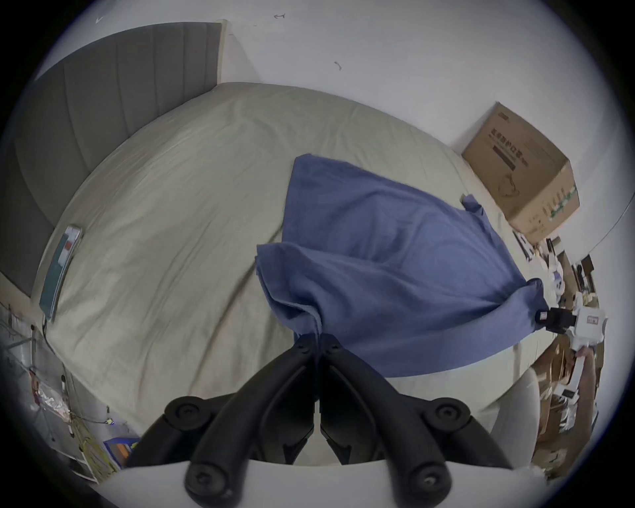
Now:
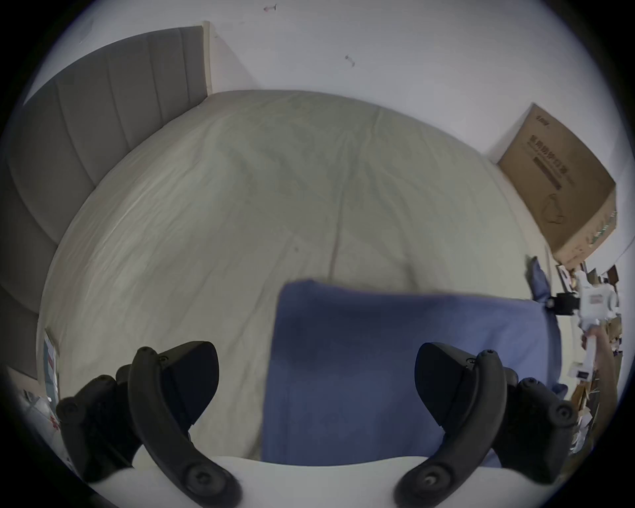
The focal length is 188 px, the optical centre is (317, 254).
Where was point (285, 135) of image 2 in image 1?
[289, 114]
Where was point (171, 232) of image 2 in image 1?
[223, 149]
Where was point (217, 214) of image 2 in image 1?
[254, 143]
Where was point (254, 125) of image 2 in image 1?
[266, 107]
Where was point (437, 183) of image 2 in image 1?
[390, 148]
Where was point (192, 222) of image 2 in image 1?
[238, 145]
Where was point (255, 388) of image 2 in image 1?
[278, 204]
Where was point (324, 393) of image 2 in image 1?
[317, 210]
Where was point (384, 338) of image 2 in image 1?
[348, 195]
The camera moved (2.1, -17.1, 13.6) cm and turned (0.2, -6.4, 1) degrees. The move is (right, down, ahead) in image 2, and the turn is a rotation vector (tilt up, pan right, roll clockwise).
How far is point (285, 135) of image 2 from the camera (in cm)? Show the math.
Match in image 1: (289, 114)
Lens distortion: too large to triangulate
Estimated depth ~ 30.7 cm
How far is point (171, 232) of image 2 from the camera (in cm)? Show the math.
Match in image 1: (223, 149)
Lens distortion: too large to triangulate
Estimated depth ~ 17.3 cm
